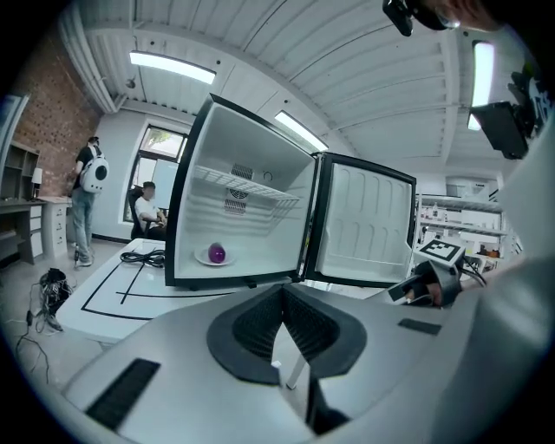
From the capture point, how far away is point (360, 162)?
406 mm

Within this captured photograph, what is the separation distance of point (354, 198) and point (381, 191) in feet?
0.396

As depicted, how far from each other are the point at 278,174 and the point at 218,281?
486mm

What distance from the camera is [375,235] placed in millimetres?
405

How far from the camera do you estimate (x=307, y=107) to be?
1592mm

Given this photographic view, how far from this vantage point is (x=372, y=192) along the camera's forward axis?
1.341 feet

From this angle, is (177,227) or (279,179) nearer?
(177,227)

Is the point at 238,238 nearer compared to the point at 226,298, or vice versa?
the point at 226,298

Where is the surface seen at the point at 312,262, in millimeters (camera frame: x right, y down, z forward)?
(113, 138, 419)

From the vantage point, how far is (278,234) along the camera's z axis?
1.820 feet

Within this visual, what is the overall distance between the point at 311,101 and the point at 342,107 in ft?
1.615

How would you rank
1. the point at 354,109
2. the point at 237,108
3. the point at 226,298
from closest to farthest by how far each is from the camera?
the point at 226,298 < the point at 237,108 < the point at 354,109

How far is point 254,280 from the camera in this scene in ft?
1.180

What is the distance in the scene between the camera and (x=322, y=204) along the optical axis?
420 mm

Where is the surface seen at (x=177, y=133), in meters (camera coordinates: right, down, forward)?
(-2.411, -2.099, 2.298)

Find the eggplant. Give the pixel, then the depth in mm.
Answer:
(217, 254), 314 mm

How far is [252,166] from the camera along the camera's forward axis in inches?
20.49

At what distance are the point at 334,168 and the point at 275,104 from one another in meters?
2.271
